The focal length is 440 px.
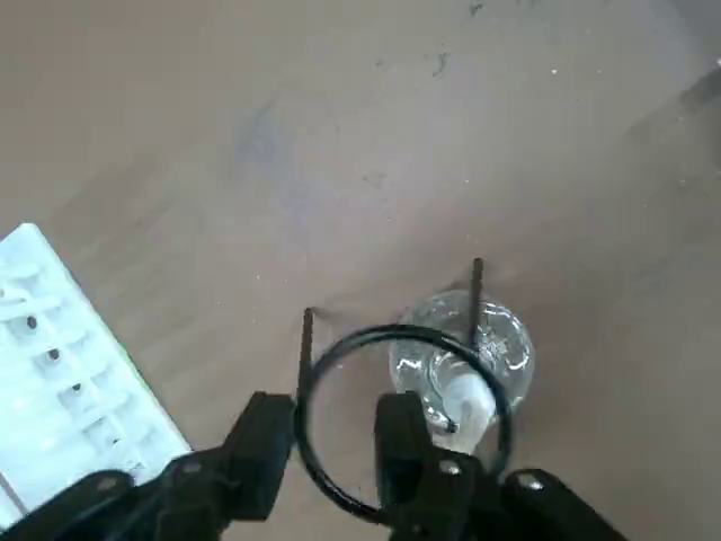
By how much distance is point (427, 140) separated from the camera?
26.4cm

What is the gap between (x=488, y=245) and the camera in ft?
0.88

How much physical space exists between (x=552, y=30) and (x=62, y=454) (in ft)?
1.38

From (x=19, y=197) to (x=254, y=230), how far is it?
178 millimetres

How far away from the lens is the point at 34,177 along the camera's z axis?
0.31 m

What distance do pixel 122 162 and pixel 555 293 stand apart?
11.70 inches

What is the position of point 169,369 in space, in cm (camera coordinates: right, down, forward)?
(-14.0, 6.8, 31.2)

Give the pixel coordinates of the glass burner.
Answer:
[513, 349]

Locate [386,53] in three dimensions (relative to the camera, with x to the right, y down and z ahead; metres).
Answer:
(0.014, -0.133, 0.261)

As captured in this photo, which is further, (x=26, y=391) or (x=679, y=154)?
(x=26, y=391)

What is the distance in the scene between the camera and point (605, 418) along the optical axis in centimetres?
27.3

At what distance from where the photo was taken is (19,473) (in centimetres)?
25.8

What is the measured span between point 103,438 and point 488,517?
1.064 ft

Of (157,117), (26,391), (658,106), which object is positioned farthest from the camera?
(26,391)

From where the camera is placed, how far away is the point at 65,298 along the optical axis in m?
0.31

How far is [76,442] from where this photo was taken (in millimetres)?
316

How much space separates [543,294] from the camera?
0.877 ft

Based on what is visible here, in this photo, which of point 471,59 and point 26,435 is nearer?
point 471,59

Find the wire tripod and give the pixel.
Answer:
(394, 333)
